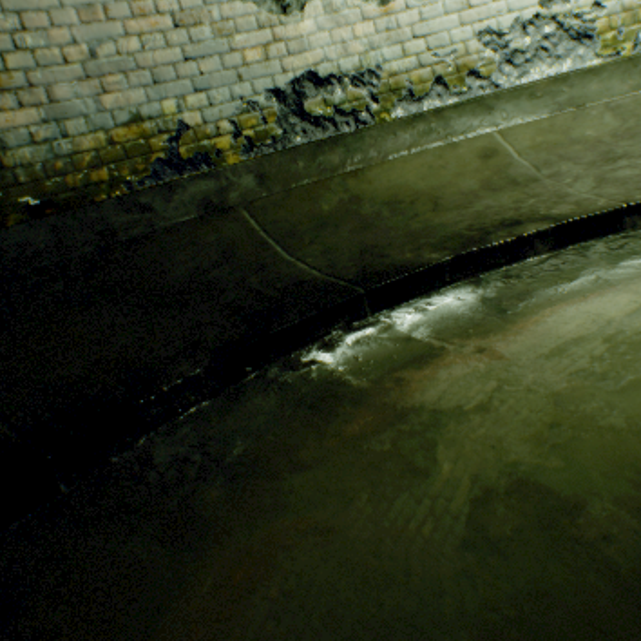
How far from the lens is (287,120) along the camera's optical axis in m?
3.58

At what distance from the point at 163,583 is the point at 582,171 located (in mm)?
2849

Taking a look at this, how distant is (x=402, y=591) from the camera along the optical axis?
1.01m

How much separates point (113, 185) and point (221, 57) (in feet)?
3.32

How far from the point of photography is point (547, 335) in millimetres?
1738

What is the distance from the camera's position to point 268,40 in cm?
344

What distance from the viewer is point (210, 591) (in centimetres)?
115

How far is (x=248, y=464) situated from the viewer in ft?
5.05

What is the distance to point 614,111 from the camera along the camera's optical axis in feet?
11.0

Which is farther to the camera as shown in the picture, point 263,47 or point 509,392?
point 263,47

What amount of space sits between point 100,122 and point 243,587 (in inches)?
110

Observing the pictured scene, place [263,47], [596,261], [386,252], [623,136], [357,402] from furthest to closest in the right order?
[263,47], [623,136], [386,252], [596,261], [357,402]

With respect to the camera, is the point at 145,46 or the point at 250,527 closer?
the point at 250,527

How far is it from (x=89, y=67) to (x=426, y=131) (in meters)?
2.03

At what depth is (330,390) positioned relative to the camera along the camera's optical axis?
1.82 meters

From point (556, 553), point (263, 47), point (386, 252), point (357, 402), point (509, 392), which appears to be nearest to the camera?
point (556, 553)

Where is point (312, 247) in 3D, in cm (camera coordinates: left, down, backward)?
(4, -40, -300)

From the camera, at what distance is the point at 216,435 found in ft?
5.74

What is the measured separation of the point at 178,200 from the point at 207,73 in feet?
2.62

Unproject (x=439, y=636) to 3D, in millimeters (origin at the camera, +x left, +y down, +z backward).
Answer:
(-179, 464, -910)

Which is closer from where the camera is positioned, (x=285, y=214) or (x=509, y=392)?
(x=509, y=392)

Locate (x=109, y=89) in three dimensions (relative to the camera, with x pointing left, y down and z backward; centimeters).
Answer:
(117, -129, -314)

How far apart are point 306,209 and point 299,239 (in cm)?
33
